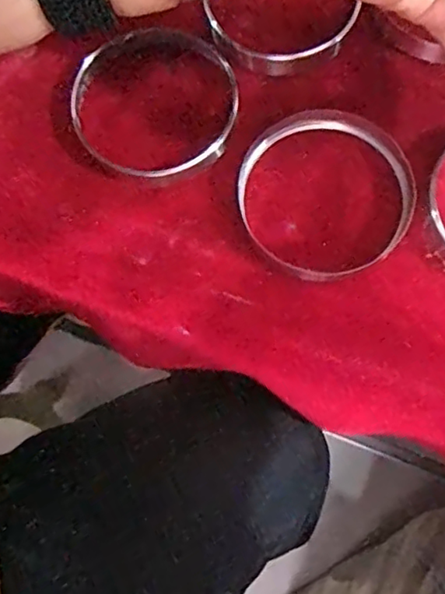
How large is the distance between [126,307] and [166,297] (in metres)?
0.017

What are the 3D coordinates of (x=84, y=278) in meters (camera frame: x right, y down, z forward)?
(-0.057, -0.008, 0.248)

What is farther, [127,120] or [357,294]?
[127,120]

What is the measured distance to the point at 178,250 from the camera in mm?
250

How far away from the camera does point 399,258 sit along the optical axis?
0.240m

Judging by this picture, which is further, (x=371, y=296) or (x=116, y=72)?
(x=116, y=72)

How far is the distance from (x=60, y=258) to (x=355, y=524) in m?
0.776

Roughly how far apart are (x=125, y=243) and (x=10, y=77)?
99 millimetres

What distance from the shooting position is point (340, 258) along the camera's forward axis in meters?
0.243

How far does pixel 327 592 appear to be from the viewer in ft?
2.535

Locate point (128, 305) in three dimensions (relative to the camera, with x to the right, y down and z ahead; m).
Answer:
(-0.038, 0.003, 0.245)

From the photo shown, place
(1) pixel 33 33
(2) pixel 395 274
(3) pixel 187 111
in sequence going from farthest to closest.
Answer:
(3) pixel 187 111 > (2) pixel 395 274 > (1) pixel 33 33

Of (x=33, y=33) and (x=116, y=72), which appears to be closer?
(x=33, y=33)

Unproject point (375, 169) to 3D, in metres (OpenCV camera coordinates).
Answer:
(0.066, -0.055, 0.254)

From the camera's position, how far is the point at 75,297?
0.814 ft

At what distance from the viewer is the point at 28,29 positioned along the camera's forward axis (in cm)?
17.8

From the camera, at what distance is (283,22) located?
27.4 cm

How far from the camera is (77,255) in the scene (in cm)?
25.1

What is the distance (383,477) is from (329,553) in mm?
136

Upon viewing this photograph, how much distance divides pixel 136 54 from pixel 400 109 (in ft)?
0.403

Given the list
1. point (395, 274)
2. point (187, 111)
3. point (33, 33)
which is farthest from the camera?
point (187, 111)

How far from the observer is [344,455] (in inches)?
36.48

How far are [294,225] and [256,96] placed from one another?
63 millimetres
